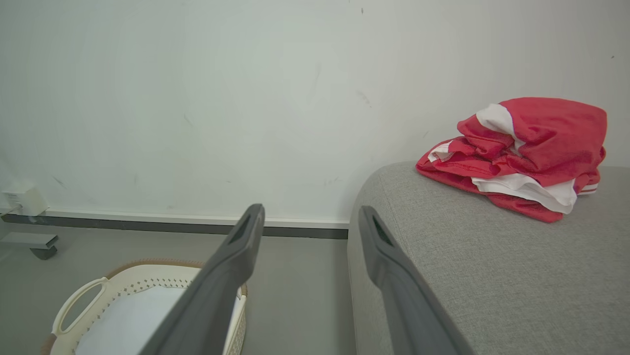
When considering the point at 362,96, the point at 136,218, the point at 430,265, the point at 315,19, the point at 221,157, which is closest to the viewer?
the point at 430,265

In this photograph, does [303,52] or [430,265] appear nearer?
[430,265]

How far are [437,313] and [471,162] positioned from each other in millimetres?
349

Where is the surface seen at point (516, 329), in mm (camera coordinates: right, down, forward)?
(171, 112, 189)

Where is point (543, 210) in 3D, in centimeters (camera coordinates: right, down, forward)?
(28.4, 1.8, 27.9)

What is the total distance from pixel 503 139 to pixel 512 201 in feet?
0.300

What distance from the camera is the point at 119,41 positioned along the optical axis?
19.81 inches

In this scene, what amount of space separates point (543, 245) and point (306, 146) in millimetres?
496

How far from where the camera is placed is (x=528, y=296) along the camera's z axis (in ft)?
0.680

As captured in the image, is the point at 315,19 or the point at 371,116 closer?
the point at 315,19

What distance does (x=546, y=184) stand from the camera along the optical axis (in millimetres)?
278

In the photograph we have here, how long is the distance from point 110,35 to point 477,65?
2.635 ft

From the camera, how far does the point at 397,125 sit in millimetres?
580

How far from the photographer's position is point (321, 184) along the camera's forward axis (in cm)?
68.1

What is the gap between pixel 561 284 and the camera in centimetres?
20.8

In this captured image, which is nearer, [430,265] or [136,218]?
[430,265]

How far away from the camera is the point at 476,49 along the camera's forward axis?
18.98 inches

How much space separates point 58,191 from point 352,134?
0.941 m

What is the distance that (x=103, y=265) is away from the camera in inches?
26.53

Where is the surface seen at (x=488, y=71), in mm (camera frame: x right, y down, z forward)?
(385, -272, 502)

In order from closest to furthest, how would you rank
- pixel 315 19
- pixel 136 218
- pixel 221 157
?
pixel 315 19, pixel 221 157, pixel 136 218

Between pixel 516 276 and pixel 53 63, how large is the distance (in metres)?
0.962

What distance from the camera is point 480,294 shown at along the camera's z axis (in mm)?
222
